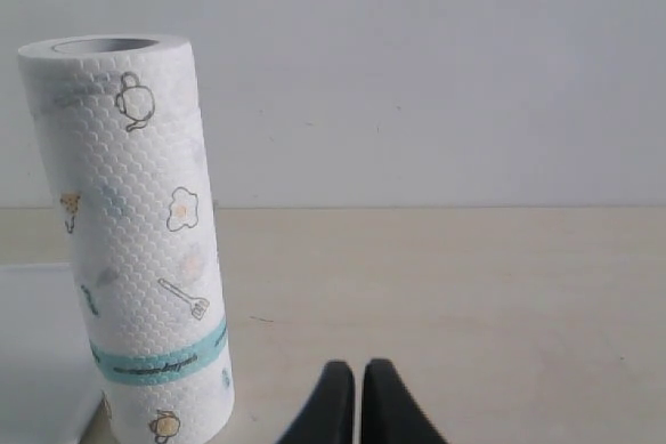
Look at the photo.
**Is the strip of image to the left of the tray at (49, 377) wider than the strip to its right?**
no

**Would the paper towel roll be cut away before the middle if you cropped the photo bit by bit from its right side?**
no

**Which side of the paper towel roll is its far side from the gripper, left or right, as the camera sees it?**
left

